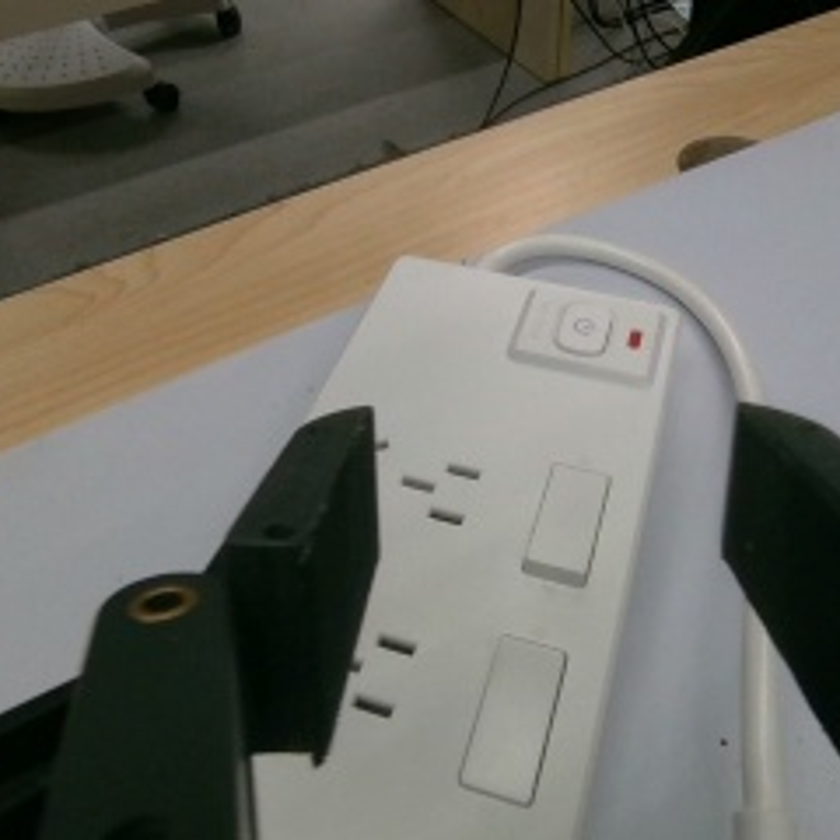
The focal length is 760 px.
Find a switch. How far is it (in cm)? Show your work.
Position in the image: (502, 761)
Edges: (495, 795), (532, 645)
Span in the image = √((532 − 495)² + (795 − 645)²) = 154 px
Physical span ≈ 2.8 cm
Depth = focal length × physical span / span in the image = 760 × 2.8 / 154 = 13.8 cm
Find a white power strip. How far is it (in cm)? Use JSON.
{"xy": [505, 369], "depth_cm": 19.9}
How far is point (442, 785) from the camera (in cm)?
13.6
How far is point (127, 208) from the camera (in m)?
1.362
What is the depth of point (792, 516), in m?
0.087
